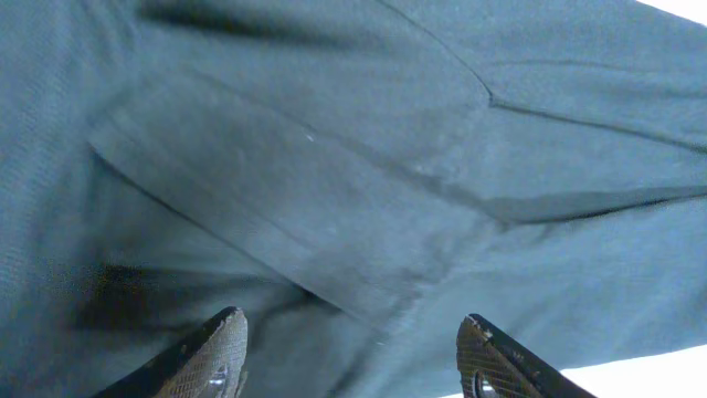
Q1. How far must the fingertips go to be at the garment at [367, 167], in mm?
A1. About 103 millimeters from the garment at [367, 167].

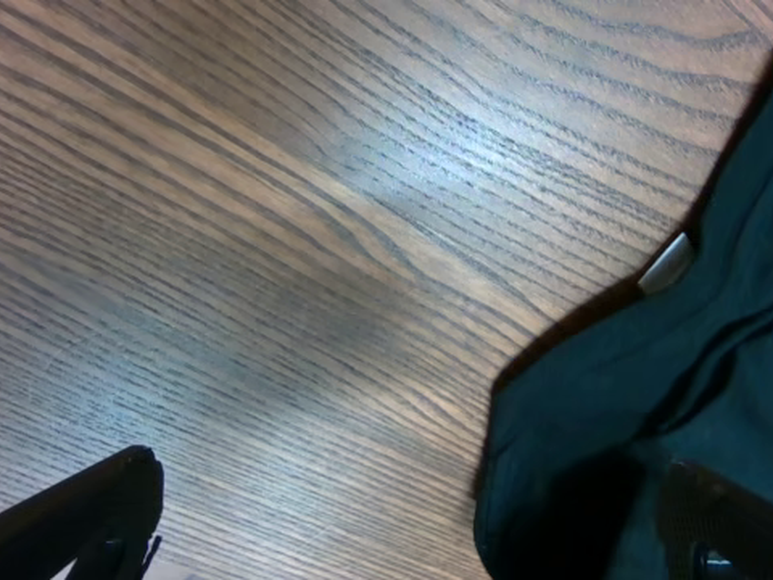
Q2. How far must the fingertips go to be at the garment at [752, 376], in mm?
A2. About 196 millimeters from the garment at [752, 376].

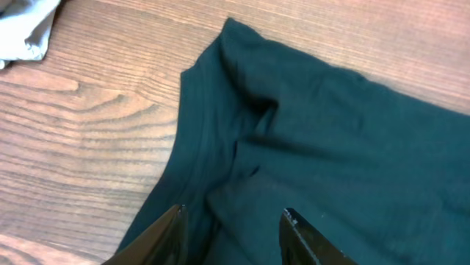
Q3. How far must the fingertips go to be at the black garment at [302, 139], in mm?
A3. About 128 millimeters from the black garment at [302, 139].

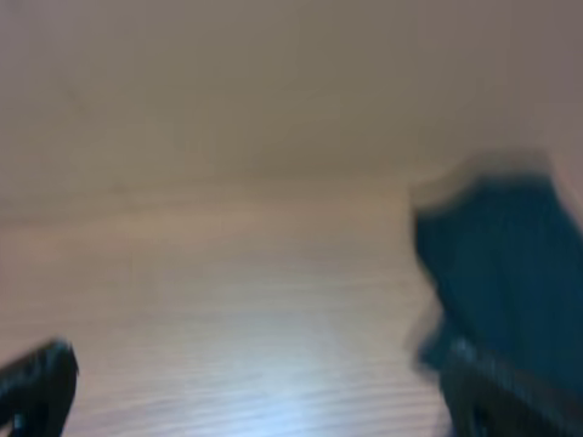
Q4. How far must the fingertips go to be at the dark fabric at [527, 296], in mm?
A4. About 444 millimeters from the dark fabric at [527, 296].

